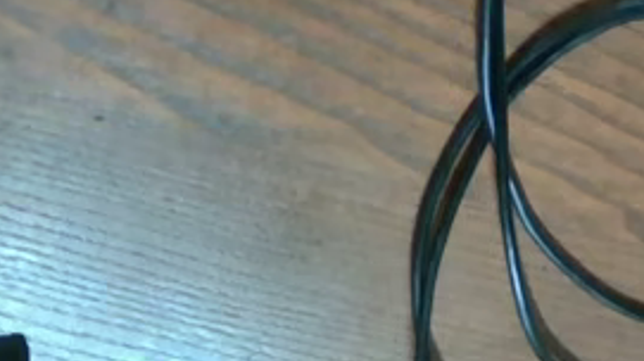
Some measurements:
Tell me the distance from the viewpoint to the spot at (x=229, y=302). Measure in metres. 0.270 m
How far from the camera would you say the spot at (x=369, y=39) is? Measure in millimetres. 259 mm
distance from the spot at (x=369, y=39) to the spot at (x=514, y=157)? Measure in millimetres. 69 mm
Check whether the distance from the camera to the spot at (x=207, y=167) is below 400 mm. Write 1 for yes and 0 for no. 1
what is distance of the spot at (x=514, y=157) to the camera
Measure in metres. 0.276 m
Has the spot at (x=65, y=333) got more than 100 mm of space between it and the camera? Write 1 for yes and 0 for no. 1
